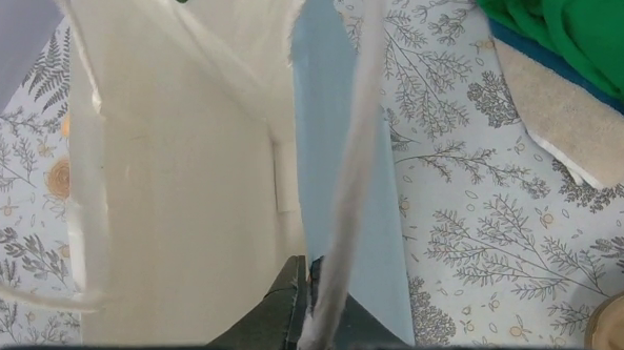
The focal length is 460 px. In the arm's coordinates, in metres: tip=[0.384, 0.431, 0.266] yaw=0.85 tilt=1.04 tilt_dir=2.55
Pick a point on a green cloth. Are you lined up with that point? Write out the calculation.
Green cloth: at (607, 6)
Where the gripper would land if it went straight down: (375, 272)
Gap right in the image ≈ 0.165 m
Gap up in the image ≈ 0.173 m
Image right, in the arm's axes = (cos(yaw), sin(yaw)) = (cos(0.85), sin(0.85)) = (0.660, 0.751)
Image up, in the arm's axes = (-sin(yaw), cos(yaw)) = (-0.751, 0.660)
Move = gap right × image right + gap up × image up = 0.165 × (0.660, 0.751) + 0.173 × (-0.751, 0.660) = (-0.021, 0.238) m
Goal = tip + move = (0.384, 0.431) + (-0.021, 0.238) = (0.363, 0.669) m
Length of the move = √((-0.021)² + 0.238²) = 0.239 m
Lined up (within 0.02 m)? 0.239 ≥ 0.02, so no
